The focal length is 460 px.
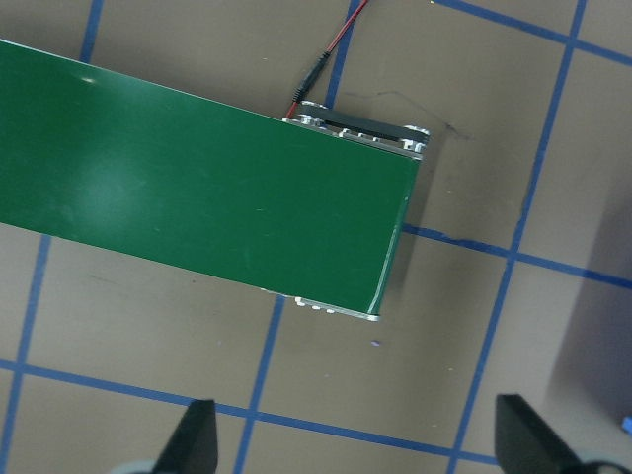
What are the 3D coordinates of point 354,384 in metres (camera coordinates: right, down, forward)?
(0.038, 0.165, 0.508)

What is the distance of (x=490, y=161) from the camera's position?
19.50 inches

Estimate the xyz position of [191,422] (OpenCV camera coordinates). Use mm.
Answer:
(-36, 52, 129)

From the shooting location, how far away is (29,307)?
0.47 m

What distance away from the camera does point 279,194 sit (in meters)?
0.41

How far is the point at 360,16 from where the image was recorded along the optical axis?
466 millimetres

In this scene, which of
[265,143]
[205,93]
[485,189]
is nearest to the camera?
[265,143]

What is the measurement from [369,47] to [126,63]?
24.4 centimetres

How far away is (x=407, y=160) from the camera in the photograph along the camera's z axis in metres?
0.41

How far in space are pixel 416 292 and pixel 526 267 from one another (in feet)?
0.42

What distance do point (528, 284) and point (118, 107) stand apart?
45.8cm

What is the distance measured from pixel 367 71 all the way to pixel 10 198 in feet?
1.16

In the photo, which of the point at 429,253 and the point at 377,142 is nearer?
the point at 377,142

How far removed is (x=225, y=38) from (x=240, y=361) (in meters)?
0.34

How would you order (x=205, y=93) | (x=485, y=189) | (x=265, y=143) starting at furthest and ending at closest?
(x=485, y=189)
(x=205, y=93)
(x=265, y=143)

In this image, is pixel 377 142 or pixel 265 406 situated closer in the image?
pixel 377 142

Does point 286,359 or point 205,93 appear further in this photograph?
point 286,359

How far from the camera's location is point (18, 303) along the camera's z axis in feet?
1.53

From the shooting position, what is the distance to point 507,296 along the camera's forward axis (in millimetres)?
514

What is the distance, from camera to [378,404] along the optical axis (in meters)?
0.51

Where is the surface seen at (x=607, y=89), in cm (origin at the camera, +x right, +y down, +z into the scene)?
(31.6, -16.2, 49.9)

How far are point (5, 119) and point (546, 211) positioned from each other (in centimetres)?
53.5

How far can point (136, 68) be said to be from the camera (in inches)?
17.74
